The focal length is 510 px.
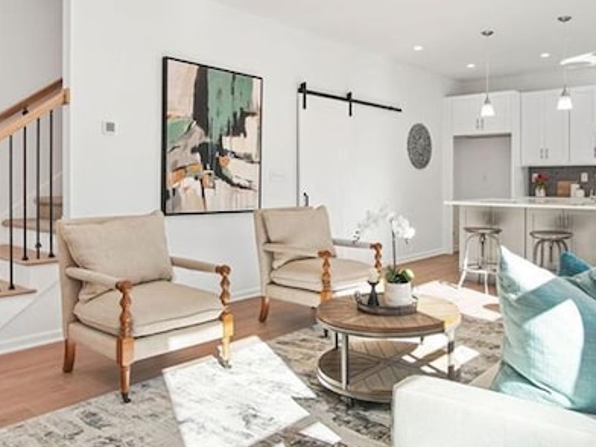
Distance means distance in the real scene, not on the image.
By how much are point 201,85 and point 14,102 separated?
1827mm

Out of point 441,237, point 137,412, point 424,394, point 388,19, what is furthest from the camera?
point 441,237

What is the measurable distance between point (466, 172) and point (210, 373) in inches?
254

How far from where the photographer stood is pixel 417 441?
123 cm

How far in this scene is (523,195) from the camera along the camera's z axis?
7523mm

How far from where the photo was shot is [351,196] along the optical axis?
6396 mm

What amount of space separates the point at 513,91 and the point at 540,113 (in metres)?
0.53

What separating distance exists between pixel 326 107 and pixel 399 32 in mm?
1186

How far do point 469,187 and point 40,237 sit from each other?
20.9 ft

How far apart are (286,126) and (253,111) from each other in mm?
505

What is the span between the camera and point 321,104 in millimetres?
5885

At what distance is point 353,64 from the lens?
629 cm

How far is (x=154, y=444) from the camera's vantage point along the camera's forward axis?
2.43 m

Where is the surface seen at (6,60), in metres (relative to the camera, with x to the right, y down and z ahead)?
(-2.69, -1.54, 5.06)

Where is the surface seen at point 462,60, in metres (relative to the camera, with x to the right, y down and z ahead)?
(2.30, -2.28, 6.82)

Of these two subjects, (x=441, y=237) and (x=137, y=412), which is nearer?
(x=137, y=412)

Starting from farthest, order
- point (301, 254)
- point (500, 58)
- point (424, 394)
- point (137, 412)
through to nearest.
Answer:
point (500, 58)
point (301, 254)
point (137, 412)
point (424, 394)

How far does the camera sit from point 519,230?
5509 millimetres

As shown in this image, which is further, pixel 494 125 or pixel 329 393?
pixel 494 125

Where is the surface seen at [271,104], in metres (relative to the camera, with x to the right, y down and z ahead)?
(-0.26, -1.25, 5.35)

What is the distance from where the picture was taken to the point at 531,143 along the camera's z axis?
23.7 feet

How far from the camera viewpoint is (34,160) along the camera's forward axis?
5.28 meters
